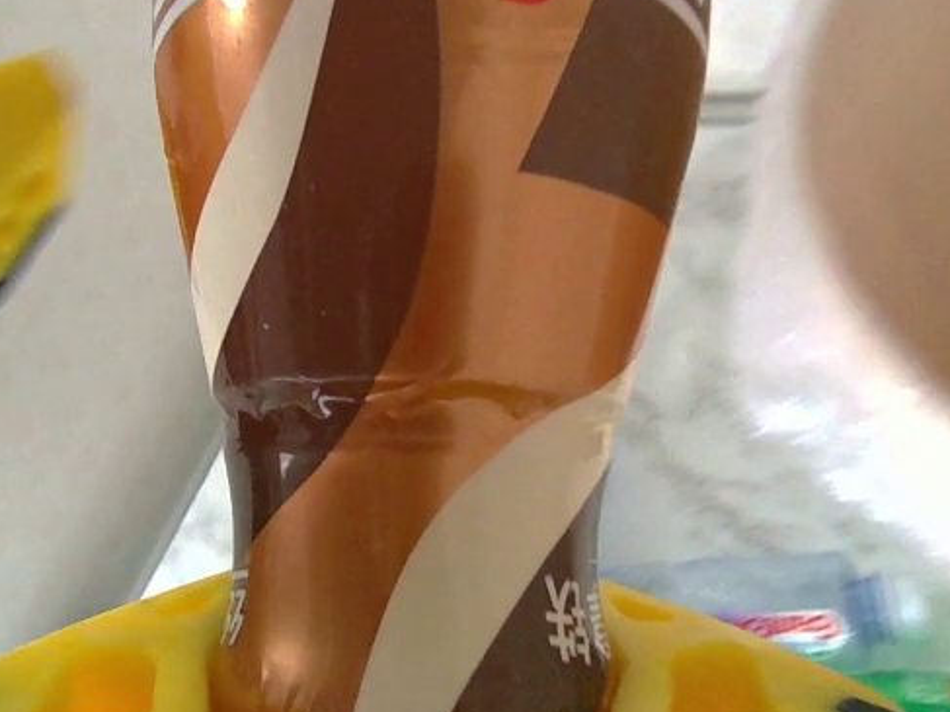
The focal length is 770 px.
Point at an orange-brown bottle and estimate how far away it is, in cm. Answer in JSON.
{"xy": [426, 242], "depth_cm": 6.1}
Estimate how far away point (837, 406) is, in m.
0.173
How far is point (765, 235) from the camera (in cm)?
19.9
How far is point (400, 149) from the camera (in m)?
0.061
